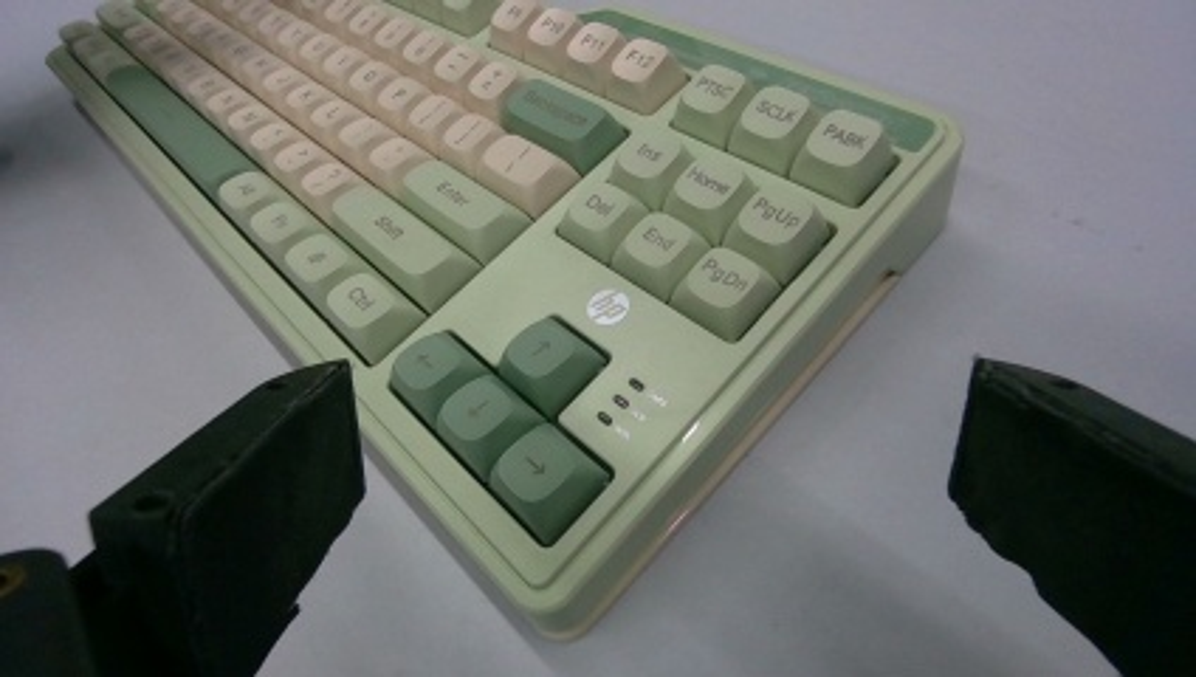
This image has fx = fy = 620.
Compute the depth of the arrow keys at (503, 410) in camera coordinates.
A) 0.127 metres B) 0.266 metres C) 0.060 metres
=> A)
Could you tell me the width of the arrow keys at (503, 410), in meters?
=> 0.016 metres
